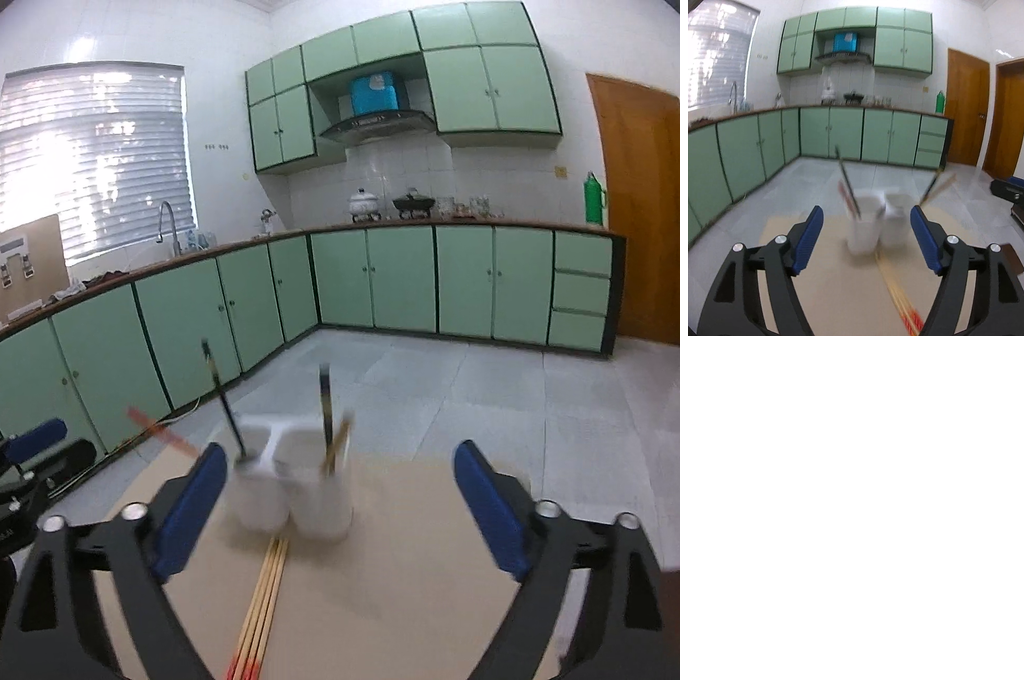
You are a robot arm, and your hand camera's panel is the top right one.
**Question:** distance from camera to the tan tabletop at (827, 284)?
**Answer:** 0.8 ft

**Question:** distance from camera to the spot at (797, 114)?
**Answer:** 6.8 ft

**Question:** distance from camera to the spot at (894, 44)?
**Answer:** 5.2 ft

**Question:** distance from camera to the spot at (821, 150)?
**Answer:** 7.4 ft

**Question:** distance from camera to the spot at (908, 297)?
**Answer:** 0.7 ft

